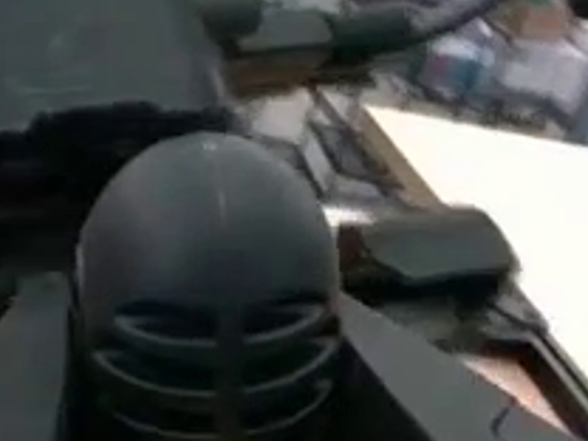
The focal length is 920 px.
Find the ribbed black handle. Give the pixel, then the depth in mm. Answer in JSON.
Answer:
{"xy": [199, 272], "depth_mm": 82}

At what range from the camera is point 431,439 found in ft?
0.239

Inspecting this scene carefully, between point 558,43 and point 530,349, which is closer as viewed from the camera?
point 530,349

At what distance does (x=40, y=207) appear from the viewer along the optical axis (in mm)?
159

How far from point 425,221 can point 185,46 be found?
0.230 ft

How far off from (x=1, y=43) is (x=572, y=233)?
82.4 centimetres

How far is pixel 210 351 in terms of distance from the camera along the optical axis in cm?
8.2

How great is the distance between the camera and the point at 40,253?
6.54 inches

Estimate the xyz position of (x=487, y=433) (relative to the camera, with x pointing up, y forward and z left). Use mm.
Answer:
(-16, 74, -14)

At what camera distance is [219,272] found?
8.2 cm

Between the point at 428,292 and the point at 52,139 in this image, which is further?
the point at 428,292

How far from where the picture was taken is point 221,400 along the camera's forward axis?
83 mm

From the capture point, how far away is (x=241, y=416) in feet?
0.278

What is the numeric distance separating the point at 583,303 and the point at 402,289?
24.15 inches

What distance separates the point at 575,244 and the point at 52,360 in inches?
33.03

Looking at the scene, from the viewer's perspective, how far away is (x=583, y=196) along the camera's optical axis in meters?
1.019

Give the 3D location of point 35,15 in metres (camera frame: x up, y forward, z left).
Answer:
(0.033, 0.141, 0.041)

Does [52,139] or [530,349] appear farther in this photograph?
[530,349]
